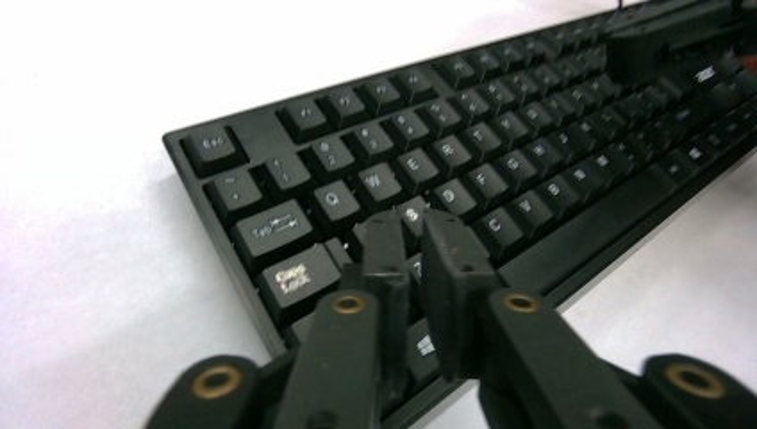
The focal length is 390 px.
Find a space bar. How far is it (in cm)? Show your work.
Pixel: (547, 263)
Edge pixels: (576, 214), (601, 250)
Span in pixels = √((601 - 576)² + (250 - 214)²) = 44 px
Actual span ≈ 1.7 cm
Distance from the camera = focal length × actual span / span in pixels = 390 × 1.7 / 44 = 15.1 cm
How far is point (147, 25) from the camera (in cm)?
19.7
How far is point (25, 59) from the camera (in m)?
0.169
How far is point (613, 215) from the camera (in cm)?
16.9
